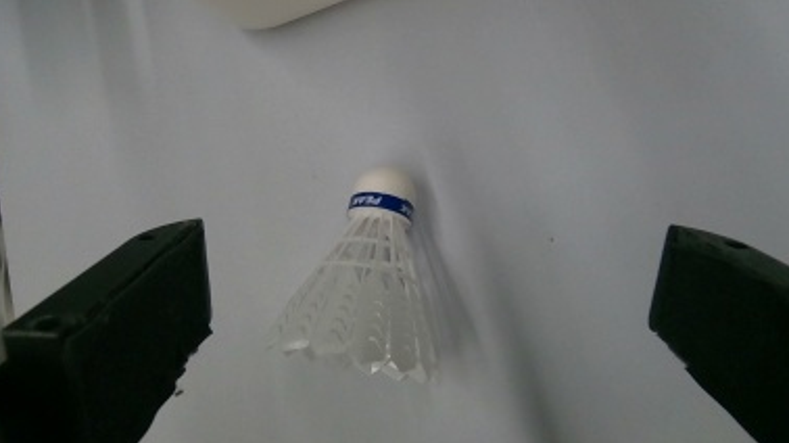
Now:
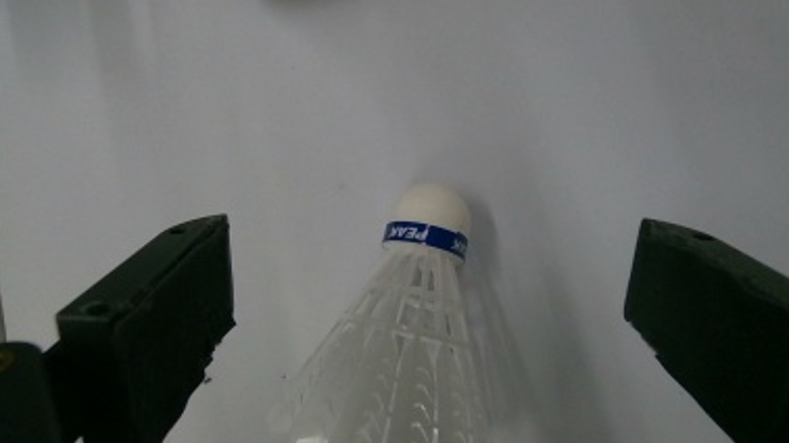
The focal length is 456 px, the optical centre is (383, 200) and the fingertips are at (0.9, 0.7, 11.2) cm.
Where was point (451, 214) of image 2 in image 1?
[400, 186]
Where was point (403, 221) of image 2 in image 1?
[363, 192]
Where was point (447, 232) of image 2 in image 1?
[396, 199]
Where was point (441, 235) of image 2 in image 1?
[391, 200]
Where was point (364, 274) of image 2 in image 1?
[330, 241]
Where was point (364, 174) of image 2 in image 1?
[331, 164]
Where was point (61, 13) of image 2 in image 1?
[70, 39]
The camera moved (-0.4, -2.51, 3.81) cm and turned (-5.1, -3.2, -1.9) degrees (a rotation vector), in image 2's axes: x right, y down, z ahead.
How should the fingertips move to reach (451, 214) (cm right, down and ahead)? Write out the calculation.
Same point in image 1: (400, 186)
Lens distortion: small
With the camera's turn undone = (400, 186) rotated by (5.1, 3.2, 1.9) degrees = (427, 146)
Parallax in y = 146 - 214 = -68 px
Pixels from centre = 146 - 200 = -54 px
Depth = (focal length · move down - pixels from centre · move ahead) / parallax = (456 · (-2.51) - (-54) · 3.81) / (-68) = (-1144.56 - (-205.74)) / (-68) = -938.82 / (-68) = 13.8 cm
Right of the camera = (x - centre x) · depth / focal length = (451 - 383) · 13.8 / 456 = 2.1 cm
Down from the camera = (y - centre y) · depth / focal length = (214 - 200) · 13.8 / 456 = 0.4 cm
Offset = (right, down, depth) - fingertips = (2.1, 0.4, 13.8) - (0.9, 0.7, 11.2) = (1.2, -0.3, 2.6) cm
Between the fingers? no
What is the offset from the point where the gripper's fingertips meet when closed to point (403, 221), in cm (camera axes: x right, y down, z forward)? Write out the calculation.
Same point in image 1: (363, 192)
Lens distortion: small
With the camera's turn undone = (363, 192) rotated by (5.1, 3.2, 1.9) degrees = (389, 151)
Parallax in y = 151 - 221 = -70 px
Pixels from centre = 151 - 200 = -49 px
Depth = (focal length · move down - pixels from centre · move ahead) / parallax = (456 · (-2.51) - (-49) · 3.81) / (-70) = (-1144.56 - (-186.69)) / (-70) = -957.87 / (-70) = 13.7 cm
Right of the camera = (x - centre x) · depth / focal length = (403 - 383) · 13.7 / 456 = 0.6 cm
Down from the camera = (y - centre y) · depth / focal length = (221 - 200) · 13.7 / 456 = 0.6 cm
Offset = (right, down, depth) - fingertips = (0.6, 0.6, 13.7) - (0.9, 0.7, 11.2) = (-0.3, -0.1, 2.5) cm
Between the fingers? no
